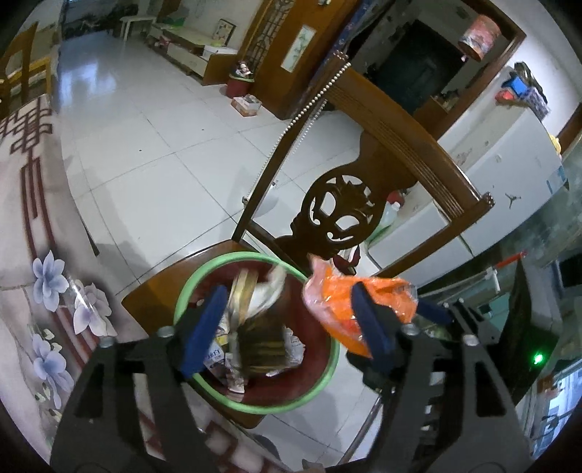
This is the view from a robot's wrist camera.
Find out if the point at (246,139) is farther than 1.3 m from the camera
Yes.
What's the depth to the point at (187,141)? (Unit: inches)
The camera is separated from the point at (187,141) by 52.6 in.
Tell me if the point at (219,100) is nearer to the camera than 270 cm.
Yes.
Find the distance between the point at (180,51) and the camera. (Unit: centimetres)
Seen from the camera, the point at (180,51) lies at a depth of 172.7 cm.
